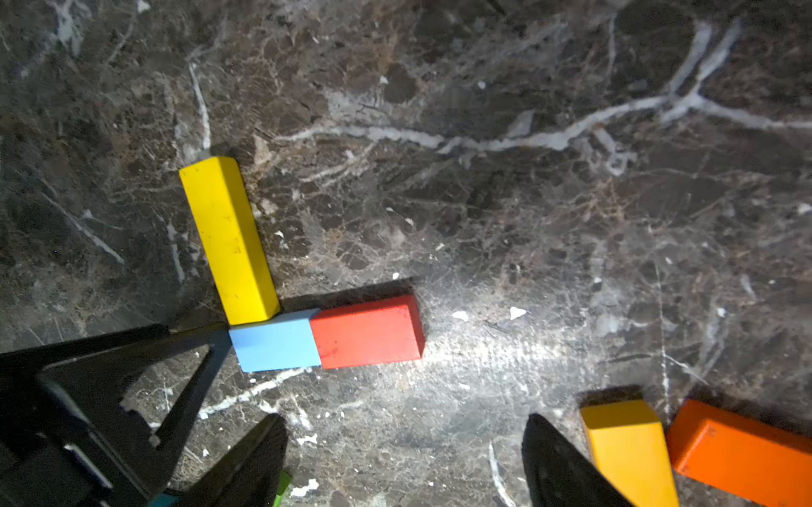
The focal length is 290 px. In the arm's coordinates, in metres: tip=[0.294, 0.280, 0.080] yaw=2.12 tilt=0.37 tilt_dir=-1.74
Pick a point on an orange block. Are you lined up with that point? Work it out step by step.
Orange block: pixel (728, 451)
Going straight down, the gripper lands at: (436, 331)
Error right in the image ≈ 0.129 m
Error up in the image ≈ -0.031 m
Image right, in the arm's axes = (cos(yaw), sin(yaw)) = (cos(2.12), sin(2.12)) = (-0.522, 0.853)
Image up, in the arm's axes = (-sin(yaw), cos(yaw)) = (-0.853, -0.522)
Move = error right × image right + error up × image up = 0.129 × (-0.522, 0.853) + (-0.031) × (-0.853, -0.522) = (-0.041, 0.126) m
Goal = tip + move = (0.294, 0.280) + (-0.041, 0.126) = (0.253, 0.406) m
Distance to move = √((-0.041)² + 0.126²) = 0.133 m
Lined up (within 0.02 m)? 0.133 ≥ 0.02, so no
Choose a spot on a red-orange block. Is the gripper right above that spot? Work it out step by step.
Red-orange block: pixel (370, 333)
Going straight down, the gripper lands at: (436, 331)
Error right in the image ≈ -0.033 m
Error up in the image ≈ 0.001 m
Image right, in the arm's axes = (cos(yaw), sin(yaw)) = (cos(2.12), sin(2.12)) = (-0.522, 0.853)
Image up, in the arm's axes = (-sin(yaw), cos(yaw)) = (-0.853, -0.522)
Move = error right × image right + error up × image up = -0.033 × (-0.522, 0.853) + 0.001 × (-0.853, -0.522) = (0.016, -0.029) m
Goal = tip + move = (0.294, 0.280) + (0.016, -0.029) = (0.310, 0.251) m
Distance to move = √(0.016² + (-0.029)²) = 0.033 m
Lined up (within 0.02 m)? 0.033 ≥ 0.02, so no
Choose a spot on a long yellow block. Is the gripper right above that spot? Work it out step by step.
Long yellow block: pixel (212, 180)
Going straight down, the gripper lands at: (436, 331)
Error right in the image ≈ -0.122 m
Error up in the image ≈ 0.074 m
Image right, in the arm's axes = (cos(yaw), sin(yaw)) = (cos(2.12), sin(2.12)) = (-0.522, 0.853)
Image up, in the arm's axes = (-sin(yaw), cos(yaw)) = (-0.853, -0.522)
Move = error right × image right + error up × image up = -0.122 × (-0.522, 0.853) + 0.074 × (-0.853, -0.522) = (0.001, -0.143) m
Goal = tip + move = (0.294, 0.280) + (0.001, -0.143) = (0.295, 0.137) m
Distance to move = √(0.001² + (-0.143)²) = 0.143 m
Lined up (within 0.02 m)? 0.143 ≥ 0.02, so no
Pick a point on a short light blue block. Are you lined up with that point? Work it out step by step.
Short light blue block: pixel (275, 344)
Going straight down, the gripper lands at: (436, 331)
Error right in the image ≈ -0.092 m
Error up in the image ≈ -0.013 m
Image right, in the arm's axes = (cos(yaw), sin(yaw)) = (cos(2.12), sin(2.12)) = (-0.522, 0.853)
Image up, in the arm's axes = (-sin(yaw), cos(yaw)) = (-0.853, -0.522)
Move = error right × image right + error up × image up = -0.092 × (-0.522, 0.853) + (-0.013) × (-0.853, -0.522) = (0.059, -0.072) m
Goal = tip + move = (0.294, 0.280) + (0.059, -0.072) = (0.353, 0.208) m
Distance to move = √(0.059² + (-0.072)²) = 0.093 m
Lined up (within 0.02 m)? 0.093 ≥ 0.02, so no
